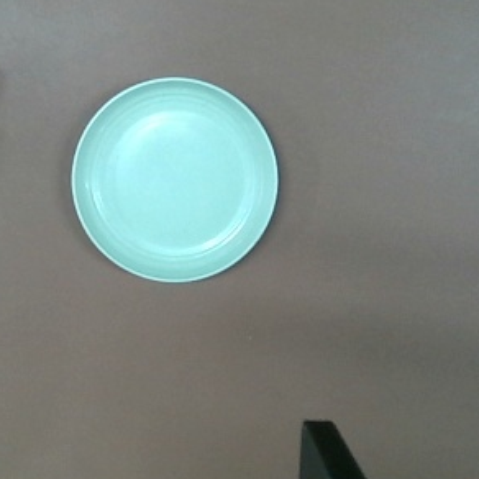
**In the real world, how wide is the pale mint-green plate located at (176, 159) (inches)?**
8 inches

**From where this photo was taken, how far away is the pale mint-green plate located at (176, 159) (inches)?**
25 inches

